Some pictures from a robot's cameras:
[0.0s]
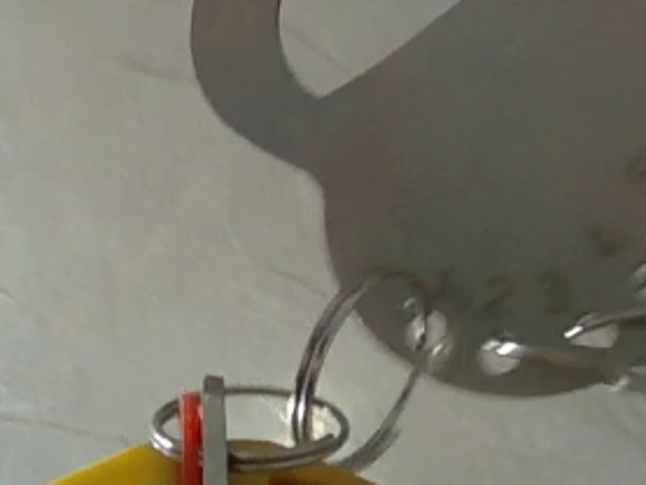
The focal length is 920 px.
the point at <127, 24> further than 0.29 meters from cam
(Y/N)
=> N
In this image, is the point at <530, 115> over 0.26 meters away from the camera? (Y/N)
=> N
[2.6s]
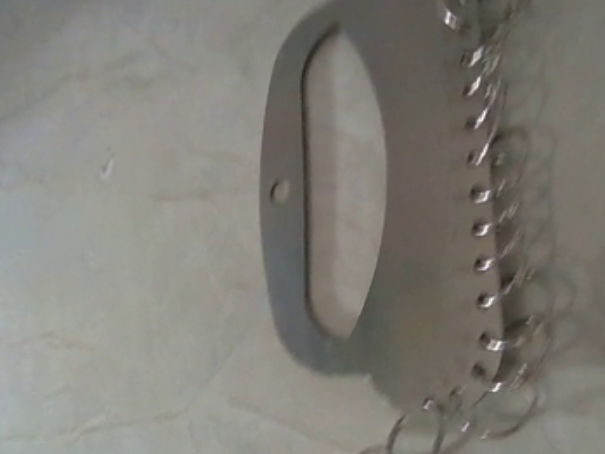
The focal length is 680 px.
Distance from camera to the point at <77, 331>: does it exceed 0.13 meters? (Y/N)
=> Y
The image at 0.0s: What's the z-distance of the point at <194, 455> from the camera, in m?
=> 0.083 meters
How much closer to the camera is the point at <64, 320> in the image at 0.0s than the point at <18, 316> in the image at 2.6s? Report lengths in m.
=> 0.092 meters
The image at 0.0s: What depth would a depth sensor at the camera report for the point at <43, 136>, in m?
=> 0.195 meters
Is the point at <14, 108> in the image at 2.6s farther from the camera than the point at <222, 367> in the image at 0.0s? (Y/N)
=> Y
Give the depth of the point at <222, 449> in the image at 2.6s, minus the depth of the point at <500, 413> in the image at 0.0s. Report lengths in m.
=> 0.055 meters
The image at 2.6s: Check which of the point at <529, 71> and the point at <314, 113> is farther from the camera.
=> The point at <314, 113>
